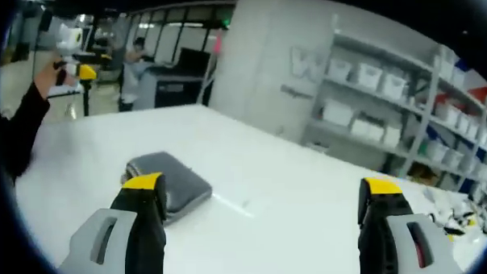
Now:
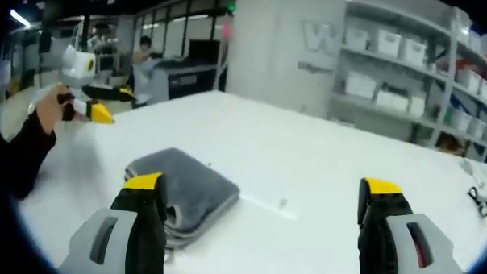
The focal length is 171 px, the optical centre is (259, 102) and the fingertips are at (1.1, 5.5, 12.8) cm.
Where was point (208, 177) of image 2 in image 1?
[191, 176]
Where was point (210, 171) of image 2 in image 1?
[191, 172]
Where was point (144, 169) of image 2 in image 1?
[143, 165]
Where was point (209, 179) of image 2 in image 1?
[191, 177]
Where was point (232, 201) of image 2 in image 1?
[206, 197]
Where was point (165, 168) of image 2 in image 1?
[159, 166]
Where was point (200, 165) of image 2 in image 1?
[185, 167]
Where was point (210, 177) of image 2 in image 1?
[192, 176]
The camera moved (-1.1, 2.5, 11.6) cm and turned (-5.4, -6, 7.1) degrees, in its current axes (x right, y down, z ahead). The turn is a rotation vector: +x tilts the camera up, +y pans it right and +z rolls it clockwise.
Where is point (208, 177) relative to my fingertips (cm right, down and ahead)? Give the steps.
Match in image 1: (191, 176)
Lens distortion: too large to triangulate
Depth ≈ 28.3 cm
Right of the camera ≈ -9.4 cm
Down from the camera ≈ 13.9 cm
Offset = (right, down, depth) - fingertips = (-9.4, 13.9, 28.3) - (1.1, 5.5, 12.8) = (-10.5, 8.4, 15.5) cm
Would the fingertips close on that exact spot? no
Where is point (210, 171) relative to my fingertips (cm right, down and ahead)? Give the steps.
Match in image 1: (191, 172)
Lens distortion: too large to triangulate
Depth ≈ 30.6 cm
Right of the camera ≈ -9.6 cm
Down from the camera ≈ 13.6 cm
Offset = (right, down, depth) - fingertips = (-9.6, 13.6, 30.6) - (1.1, 5.5, 12.8) = (-10.7, 8.1, 17.8) cm
Would the fingertips close on that exact spot? no
